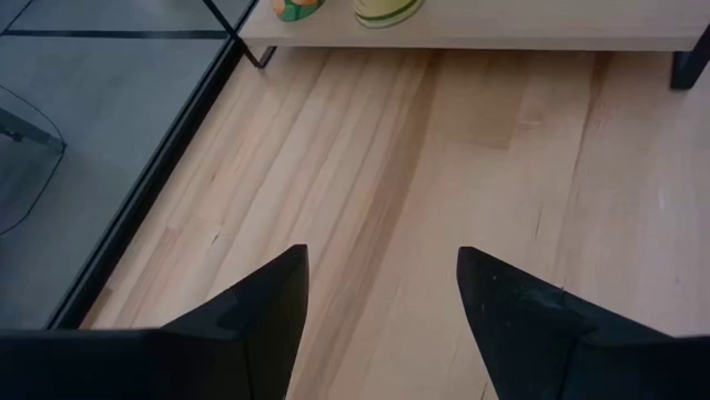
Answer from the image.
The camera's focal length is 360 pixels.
You point straight at the shelf board near (x=661, y=26) after moving 18.5 centimeters right and 8.5 centimeters up.
